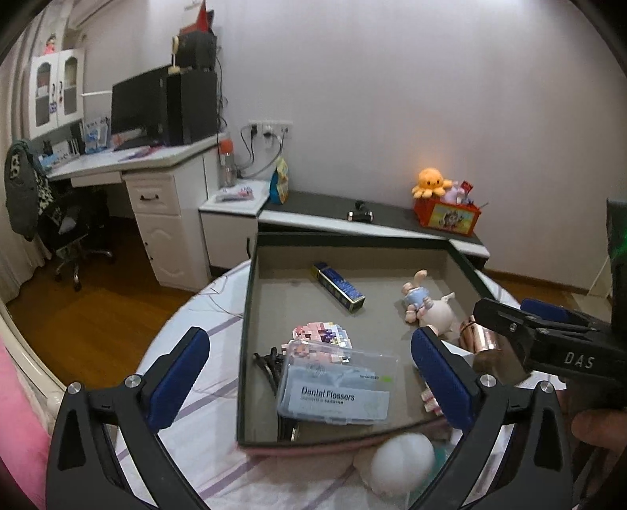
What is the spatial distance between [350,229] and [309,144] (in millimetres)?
532

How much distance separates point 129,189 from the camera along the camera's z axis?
0.840 metres

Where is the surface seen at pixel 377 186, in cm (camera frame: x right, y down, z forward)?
(35.7, -38.3, 129.1)

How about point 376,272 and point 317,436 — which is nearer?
point 317,436

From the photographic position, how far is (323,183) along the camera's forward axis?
1.322 m

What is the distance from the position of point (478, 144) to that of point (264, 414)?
1516 mm

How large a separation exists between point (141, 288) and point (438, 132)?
6.135ft

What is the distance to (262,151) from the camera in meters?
1.245

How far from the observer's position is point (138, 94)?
2.953 feet

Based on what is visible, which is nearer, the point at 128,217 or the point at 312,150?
the point at 312,150

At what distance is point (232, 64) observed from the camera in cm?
95.8

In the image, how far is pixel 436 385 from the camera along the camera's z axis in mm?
77

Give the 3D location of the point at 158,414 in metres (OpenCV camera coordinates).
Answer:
(-0.049, 0.051, 0.054)

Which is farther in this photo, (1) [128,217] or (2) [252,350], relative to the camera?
(1) [128,217]

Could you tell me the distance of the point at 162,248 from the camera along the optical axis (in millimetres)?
1035

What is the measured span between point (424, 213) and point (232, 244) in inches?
38.93

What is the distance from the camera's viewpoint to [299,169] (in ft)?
4.247
